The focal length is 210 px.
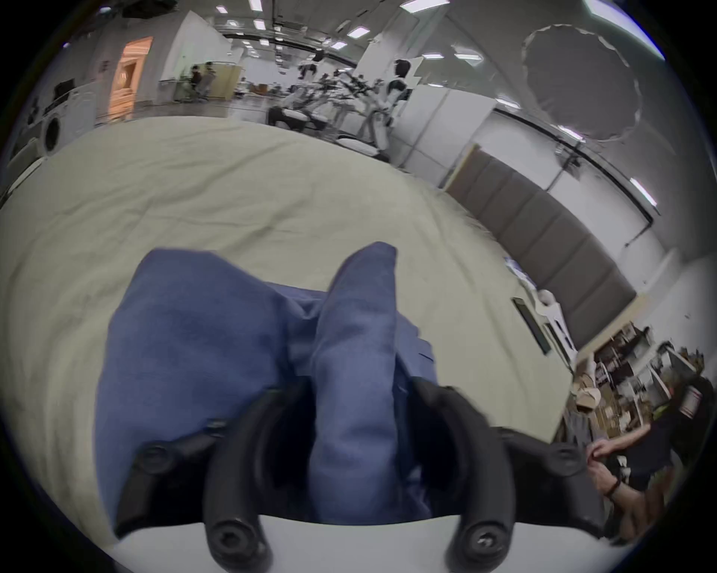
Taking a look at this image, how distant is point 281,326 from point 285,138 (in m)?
0.696

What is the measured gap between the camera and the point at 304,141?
61.4 centimetres

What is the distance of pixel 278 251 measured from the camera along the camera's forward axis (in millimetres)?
200

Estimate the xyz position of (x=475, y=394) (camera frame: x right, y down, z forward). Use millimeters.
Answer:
(125, 115, 186)

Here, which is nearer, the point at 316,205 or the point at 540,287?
the point at 316,205

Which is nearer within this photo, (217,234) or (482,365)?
(217,234)

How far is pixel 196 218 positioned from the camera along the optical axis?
176 millimetres

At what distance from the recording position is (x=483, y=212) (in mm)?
928

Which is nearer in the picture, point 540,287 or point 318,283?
point 318,283

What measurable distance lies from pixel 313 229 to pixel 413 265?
0.149m

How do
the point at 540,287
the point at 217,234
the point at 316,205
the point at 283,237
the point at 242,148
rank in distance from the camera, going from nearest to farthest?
the point at 217,234 < the point at 283,237 < the point at 316,205 < the point at 242,148 < the point at 540,287

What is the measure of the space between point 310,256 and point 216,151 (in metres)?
0.348

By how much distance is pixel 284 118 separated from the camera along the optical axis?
102.39 inches

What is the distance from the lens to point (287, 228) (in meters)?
0.231

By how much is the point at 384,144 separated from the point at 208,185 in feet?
8.752

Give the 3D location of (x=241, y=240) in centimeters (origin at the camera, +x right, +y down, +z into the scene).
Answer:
(-11.6, -4.6, 18.6)

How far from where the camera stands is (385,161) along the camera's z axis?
2329 millimetres

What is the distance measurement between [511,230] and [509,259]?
203 mm

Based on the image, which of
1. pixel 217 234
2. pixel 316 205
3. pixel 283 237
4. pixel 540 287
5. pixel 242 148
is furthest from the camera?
pixel 540 287

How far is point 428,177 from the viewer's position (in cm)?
270.9

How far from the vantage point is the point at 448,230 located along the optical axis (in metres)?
0.534

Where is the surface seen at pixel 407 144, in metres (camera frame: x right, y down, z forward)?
(0.838, -2.484, 3.072)

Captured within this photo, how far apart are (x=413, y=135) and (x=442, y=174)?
45.40 inches
